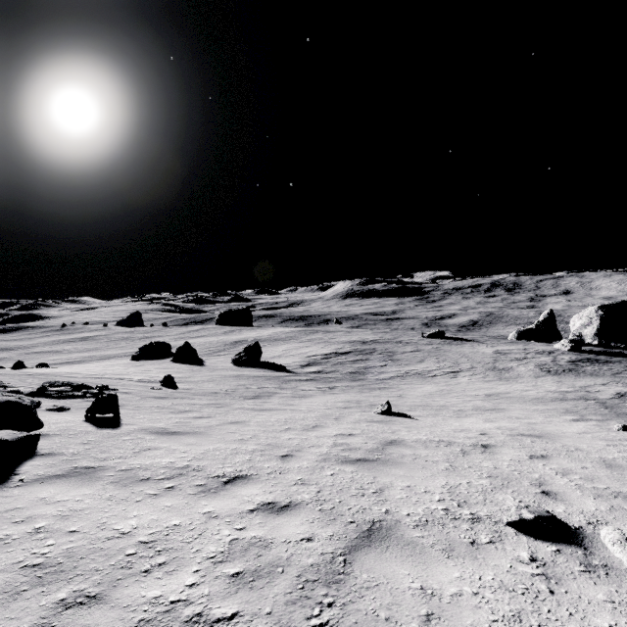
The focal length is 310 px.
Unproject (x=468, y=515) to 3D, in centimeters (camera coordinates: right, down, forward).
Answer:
(188, 245, 379)

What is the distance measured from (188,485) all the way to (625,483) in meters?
6.88

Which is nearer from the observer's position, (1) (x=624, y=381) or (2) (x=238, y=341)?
(1) (x=624, y=381)

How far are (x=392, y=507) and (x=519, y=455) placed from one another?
4.46m

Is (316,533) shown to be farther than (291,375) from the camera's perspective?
No

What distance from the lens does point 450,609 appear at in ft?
7.40

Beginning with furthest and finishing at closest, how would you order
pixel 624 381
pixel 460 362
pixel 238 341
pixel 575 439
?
1. pixel 238 341
2. pixel 460 362
3. pixel 624 381
4. pixel 575 439

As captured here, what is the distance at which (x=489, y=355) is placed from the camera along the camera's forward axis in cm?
2983

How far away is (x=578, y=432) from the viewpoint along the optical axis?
9.03 metres

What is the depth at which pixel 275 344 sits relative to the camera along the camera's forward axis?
44188 mm

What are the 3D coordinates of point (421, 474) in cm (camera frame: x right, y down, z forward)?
(181, 269, 523)

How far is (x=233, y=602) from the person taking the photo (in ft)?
7.23

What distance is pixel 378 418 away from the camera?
10.2m

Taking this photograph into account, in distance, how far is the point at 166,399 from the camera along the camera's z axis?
464 inches

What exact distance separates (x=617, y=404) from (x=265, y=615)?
1768 centimetres

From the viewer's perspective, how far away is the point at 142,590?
7.45 feet

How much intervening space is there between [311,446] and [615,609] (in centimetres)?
486

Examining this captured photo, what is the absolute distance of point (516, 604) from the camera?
7.69 feet

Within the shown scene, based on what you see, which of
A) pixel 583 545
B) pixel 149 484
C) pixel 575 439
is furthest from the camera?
pixel 575 439

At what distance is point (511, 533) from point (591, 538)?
2.69ft

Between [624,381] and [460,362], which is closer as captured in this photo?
[624,381]

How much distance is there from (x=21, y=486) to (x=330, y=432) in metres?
5.79

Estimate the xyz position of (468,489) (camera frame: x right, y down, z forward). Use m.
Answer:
(2.32, 2.63, 4.68)
